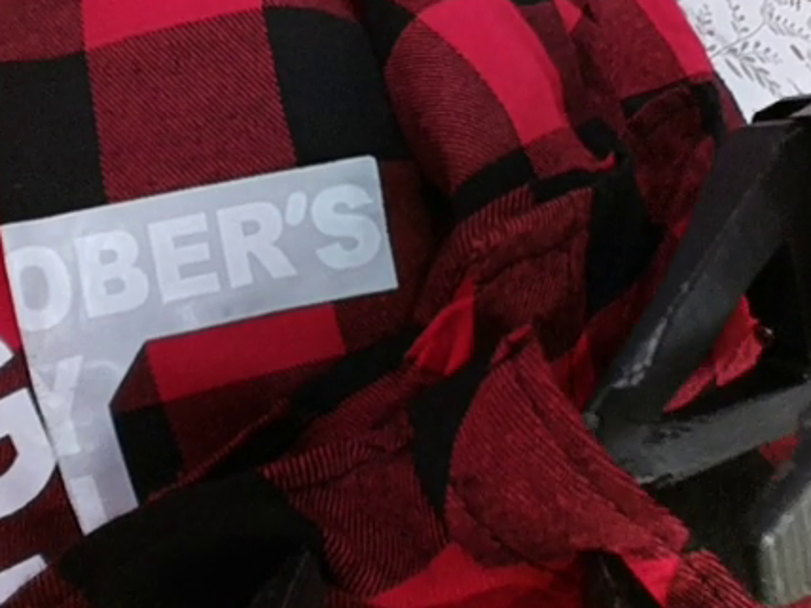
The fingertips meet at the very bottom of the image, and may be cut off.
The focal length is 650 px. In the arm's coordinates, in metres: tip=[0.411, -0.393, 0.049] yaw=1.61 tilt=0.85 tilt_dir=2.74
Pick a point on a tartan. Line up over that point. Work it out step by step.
Tartan: pixel (120, 6)
Spot straight below the gripper: (451, 579)
Error right in the picture ≈ -0.067 m
Error up in the picture ≈ 0.104 m
Picture right, in the arm's axes = (cos(yaw), sin(yaw)) = (cos(1.61), sin(1.61)) = (-0.039, 0.999)
Picture up, in the arm's axes = (-sin(yaw), cos(yaw)) = (-0.999, -0.039)
Move = error right × picture right + error up × picture up = -0.067 × (-0.039, 0.999) + 0.104 × (-0.999, -0.039) = (-0.101, -0.071) m
New position = tip + move = (0.411, -0.393) + (-0.101, -0.071) = (0.310, -0.464) m
Distance to move = √((-0.101)² + (-0.071)²) = 0.123 m
Lined up before the move (within 0.02 m)? 0.123 ≥ 0.02, so no
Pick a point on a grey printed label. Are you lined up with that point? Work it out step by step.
Grey printed label: pixel (107, 281)
Spot straight below the gripper: (451, 579)
Error right in the picture ≈ -0.058 m
Error up in the picture ≈ 0.049 m
Picture right, in the arm's axes = (cos(yaw), sin(yaw)) = (cos(1.61), sin(1.61)) = (-0.039, 0.999)
Picture up, in the arm's axes = (-sin(yaw), cos(yaw)) = (-0.999, -0.039)
Move = error right × picture right + error up × picture up = -0.058 × (-0.039, 0.999) + 0.049 × (-0.999, -0.039) = (-0.047, -0.060) m
New position = tip + move = (0.411, -0.393) + (-0.047, -0.060) = (0.364, -0.453) m
Distance to move = √((-0.047)² + (-0.060)²) = 0.076 m
Lined up (within 0.02 m)? 0.076 ≥ 0.02, so no
